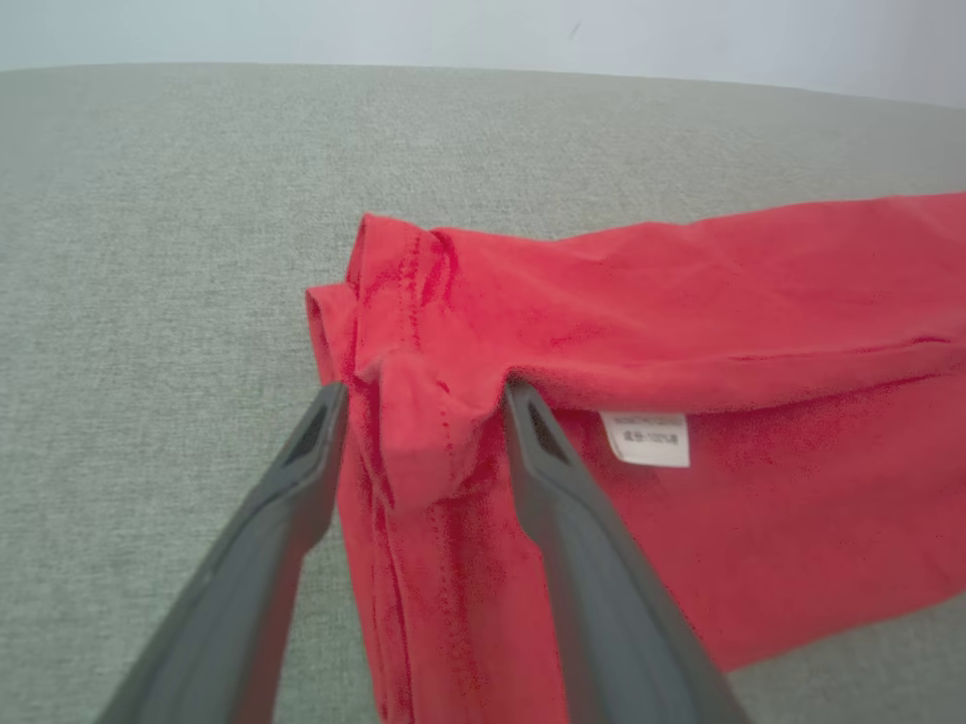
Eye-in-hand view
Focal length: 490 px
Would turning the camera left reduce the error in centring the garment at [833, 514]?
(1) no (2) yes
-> 1
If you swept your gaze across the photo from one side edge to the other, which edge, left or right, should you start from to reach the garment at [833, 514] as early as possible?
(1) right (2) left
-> 1
